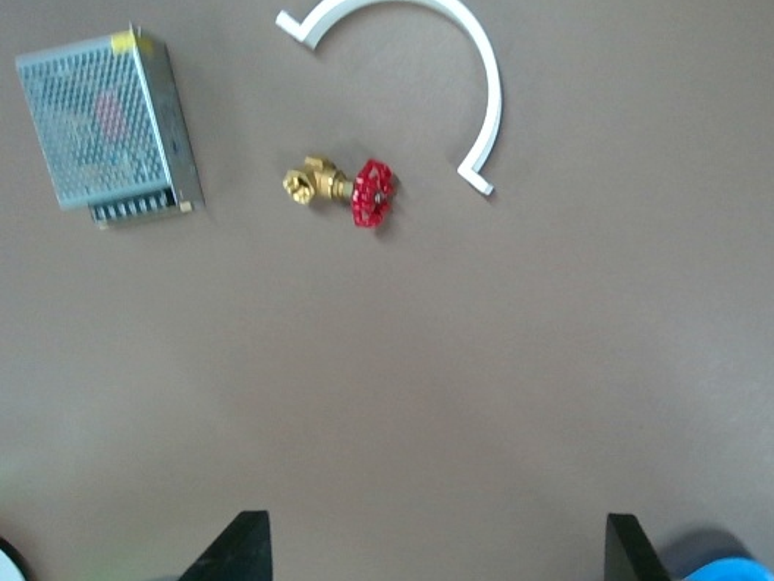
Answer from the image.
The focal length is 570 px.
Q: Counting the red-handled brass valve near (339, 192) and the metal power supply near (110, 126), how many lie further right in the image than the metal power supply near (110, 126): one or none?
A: one
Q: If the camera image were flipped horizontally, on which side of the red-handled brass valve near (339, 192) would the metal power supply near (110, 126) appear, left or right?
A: right
